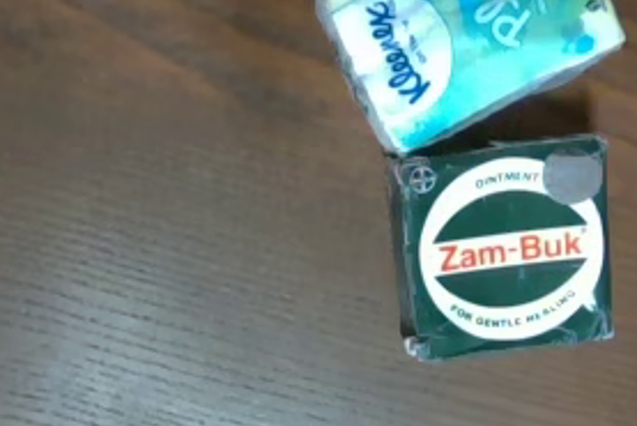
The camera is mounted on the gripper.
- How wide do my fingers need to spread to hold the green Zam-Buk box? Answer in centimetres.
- 6.2 centimeters.
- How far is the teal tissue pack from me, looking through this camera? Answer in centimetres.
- 20.2 centimeters.
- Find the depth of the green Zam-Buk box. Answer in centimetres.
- 22.3 centimeters.
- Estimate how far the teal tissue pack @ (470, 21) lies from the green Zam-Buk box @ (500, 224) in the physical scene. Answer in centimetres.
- 5.9 centimeters.
